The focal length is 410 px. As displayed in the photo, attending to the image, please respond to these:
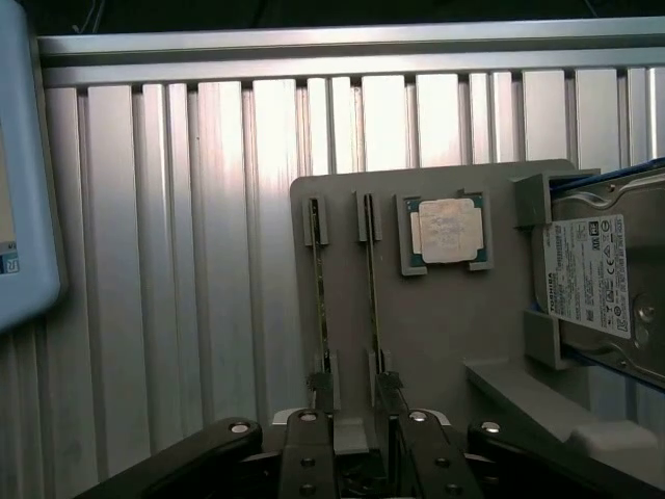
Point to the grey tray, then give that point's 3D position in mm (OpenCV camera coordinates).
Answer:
(457,343), at (91, 64, 294)

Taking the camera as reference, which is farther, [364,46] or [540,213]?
[364,46]

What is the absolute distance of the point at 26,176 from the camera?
0.855ft

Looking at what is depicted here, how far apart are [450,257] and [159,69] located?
0.248 meters

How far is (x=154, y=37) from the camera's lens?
0.960 feet

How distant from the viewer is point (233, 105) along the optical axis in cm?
29.7

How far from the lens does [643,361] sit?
7.62 inches

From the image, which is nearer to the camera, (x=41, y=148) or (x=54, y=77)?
(x=41, y=148)

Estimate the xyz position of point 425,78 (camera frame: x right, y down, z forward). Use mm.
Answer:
(70, -130, 301)

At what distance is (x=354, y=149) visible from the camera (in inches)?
11.81

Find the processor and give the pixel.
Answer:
[444,230]

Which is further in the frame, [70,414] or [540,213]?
[70,414]

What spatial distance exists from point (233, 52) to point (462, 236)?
0.211 meters

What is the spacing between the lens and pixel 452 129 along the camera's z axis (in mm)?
302

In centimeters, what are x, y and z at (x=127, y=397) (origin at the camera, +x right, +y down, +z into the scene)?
(-14.8, 10.4, 29.4)

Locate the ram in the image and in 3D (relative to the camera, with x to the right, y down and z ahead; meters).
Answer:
(374, 301), at (0.030, 0.033, 0.285)

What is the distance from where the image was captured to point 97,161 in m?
0.293

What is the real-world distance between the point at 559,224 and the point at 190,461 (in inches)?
9.72

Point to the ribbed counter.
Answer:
(187, 260)

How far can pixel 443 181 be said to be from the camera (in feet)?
0.963

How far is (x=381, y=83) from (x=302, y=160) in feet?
0.267
